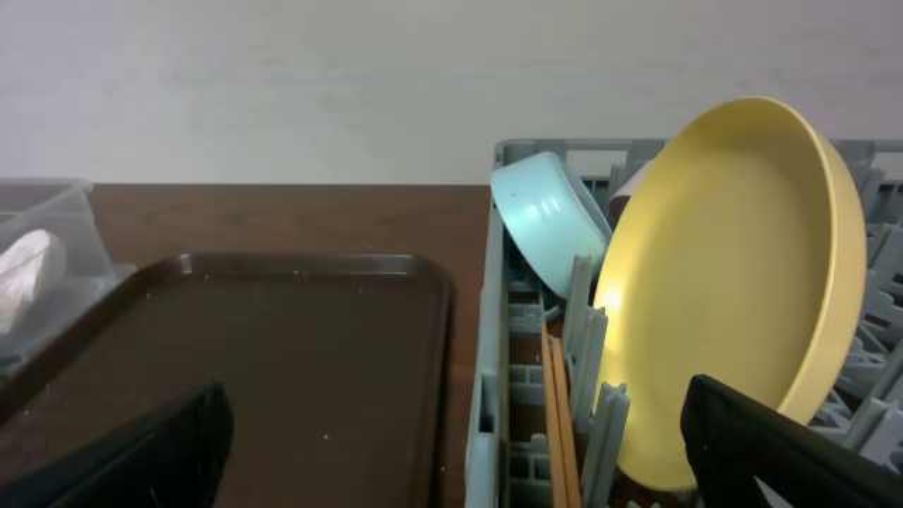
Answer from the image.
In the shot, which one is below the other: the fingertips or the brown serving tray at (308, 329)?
the fingertips
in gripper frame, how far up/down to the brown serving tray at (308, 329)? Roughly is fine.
0.14m down
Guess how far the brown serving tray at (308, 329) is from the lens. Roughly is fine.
0.37m
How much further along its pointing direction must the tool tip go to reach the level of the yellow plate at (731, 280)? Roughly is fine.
0.12m
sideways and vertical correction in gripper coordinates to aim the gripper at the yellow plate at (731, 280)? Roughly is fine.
0.14m right, then 0.03m down
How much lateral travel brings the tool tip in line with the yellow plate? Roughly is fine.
0.14m right
